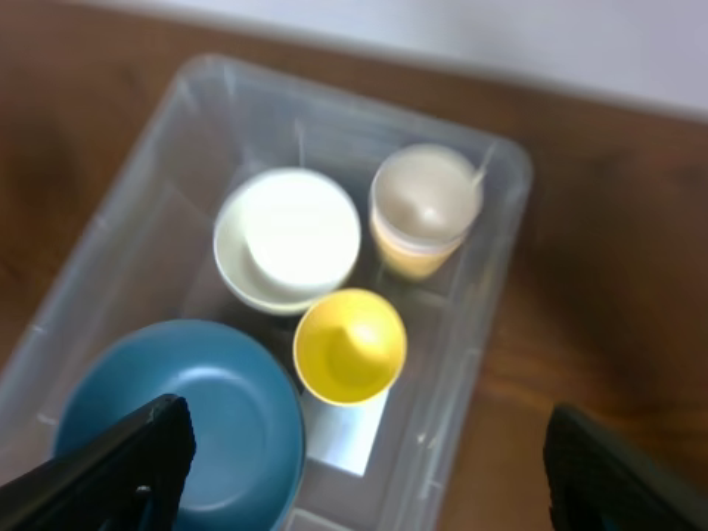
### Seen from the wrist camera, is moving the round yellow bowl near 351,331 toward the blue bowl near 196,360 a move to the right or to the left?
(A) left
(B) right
(A)

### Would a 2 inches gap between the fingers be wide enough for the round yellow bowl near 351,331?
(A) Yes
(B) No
(B)

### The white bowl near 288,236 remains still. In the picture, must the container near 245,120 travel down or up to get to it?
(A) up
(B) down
(B)

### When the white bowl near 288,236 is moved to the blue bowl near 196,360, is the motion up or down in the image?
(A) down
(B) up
(A)

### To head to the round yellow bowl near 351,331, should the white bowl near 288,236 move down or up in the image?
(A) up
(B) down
(B)

